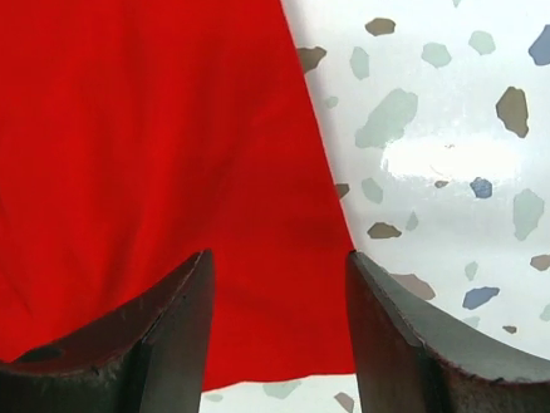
> what is distance of the surface at (x=246, y=216) to the camera
19.6 centimetres, roughly.
> Checking: how far is the surface at (x=32, y=242) from my camera right now?
21.1 centimetres.
> From where the camera sits, does the surface at (x=510, y=67) lie nearer than the surface at (x=366, y=245)?
Yes
